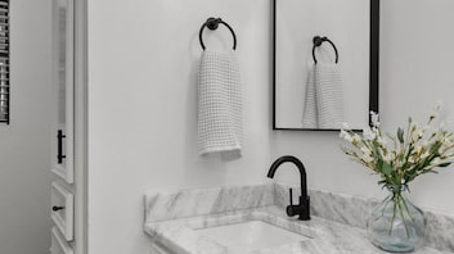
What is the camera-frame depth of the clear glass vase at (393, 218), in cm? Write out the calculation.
Opposite edges: (401, 190), (401, 253)
Actual size across the view ≈ 17.3 cm
Size in the image = 253 − 190 = 63 px
Focal length ≈ 430 px
Distance = focal length × actual size / size in the image = 430 × 17.3 / 63 = 118.1 cm
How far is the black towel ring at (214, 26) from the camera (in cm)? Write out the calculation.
Opposite edges: (198, 35), (236, 35)
Actual size across the view ≈ 14.9 cm
Size in the image = 236 − 198 = 38 px
Distance = focal length × actual size / size in the image = 430 × 14.9 / 38 = 168.6 cm
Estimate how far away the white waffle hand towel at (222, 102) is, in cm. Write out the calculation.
Opposite edges: (220, 50), (219, 153)
Actual size across the view ≈ 38.0 cm
Size in the image = √((220 − 219)² + (153 − 50)²) = 103 px
Distance = focal length × actual size / size in the image = 430 × 38.0 / 103 = 158.6 cm
